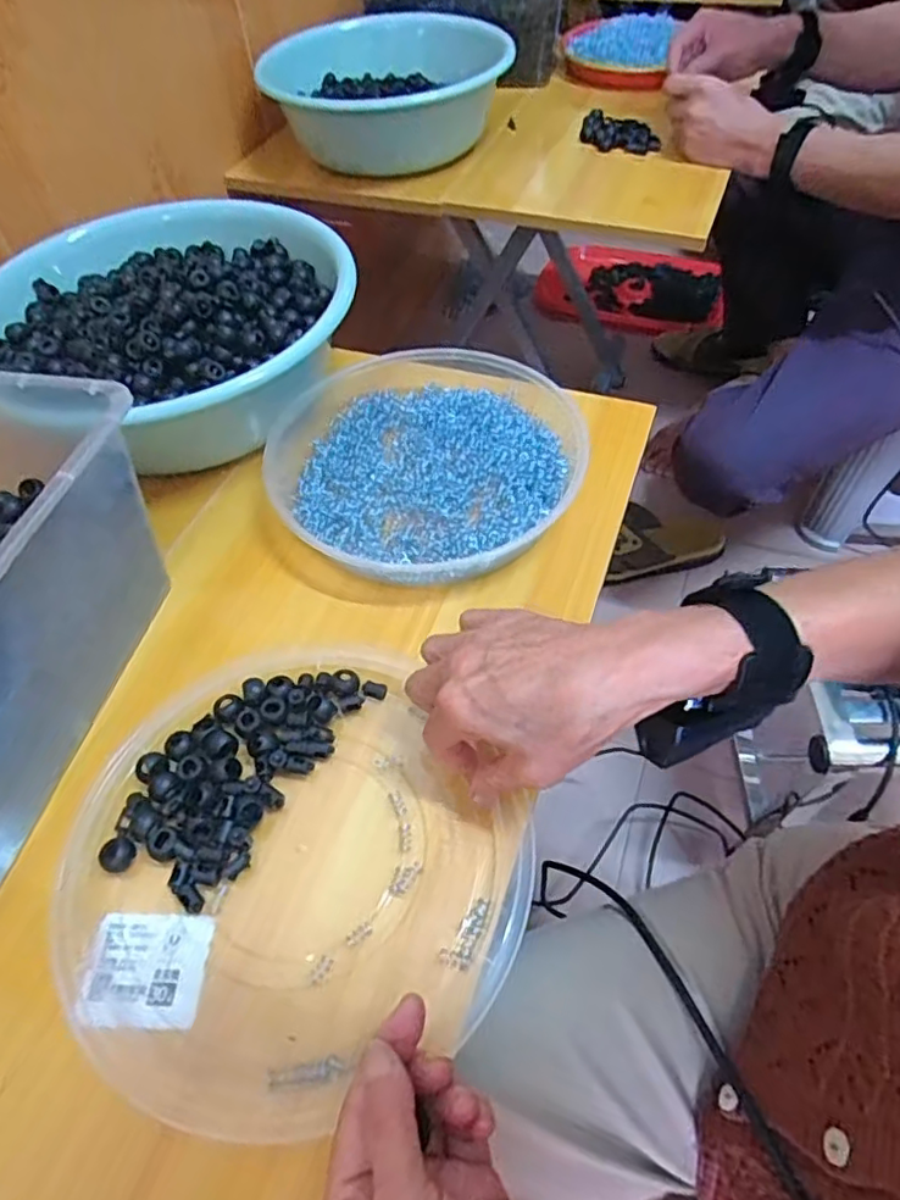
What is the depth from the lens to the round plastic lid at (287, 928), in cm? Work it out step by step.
Opposite edges: (290, 649), (287, 1142)
Real size parallel to the image plane: about 25.5 cm
Apparent size = sqrt((290 - 287)^2 + (1142 - 649)^2) = 493 px
Focal length: about 690 px
Depth = focal length * real size / apparent size = 690 * 25.5 / 493 = 35.7 cm
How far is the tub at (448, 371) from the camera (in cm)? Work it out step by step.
Opposite edges: (261, 461), (589, 461)
Real size parallel to the image plane: about 24.5 cm
Apparent size = 589 - 261 = 328 px
Depth = focal length * real size / apparent size = 690 * 24.5 / 328 = 51.5 cm
